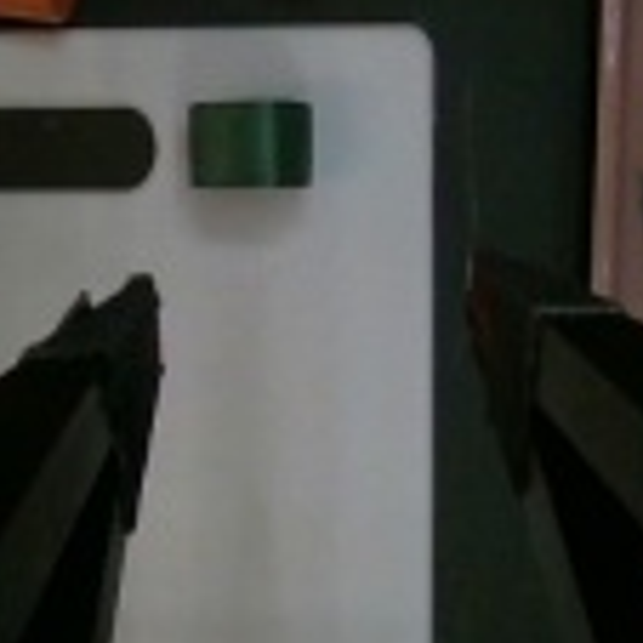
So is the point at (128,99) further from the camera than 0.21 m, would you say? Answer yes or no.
yes
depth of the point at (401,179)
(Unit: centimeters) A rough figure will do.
31
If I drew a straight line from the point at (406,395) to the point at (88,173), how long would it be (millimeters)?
127
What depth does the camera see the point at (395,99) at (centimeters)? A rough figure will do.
31
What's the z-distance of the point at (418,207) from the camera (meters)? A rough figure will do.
0.31
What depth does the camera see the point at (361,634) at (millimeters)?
325
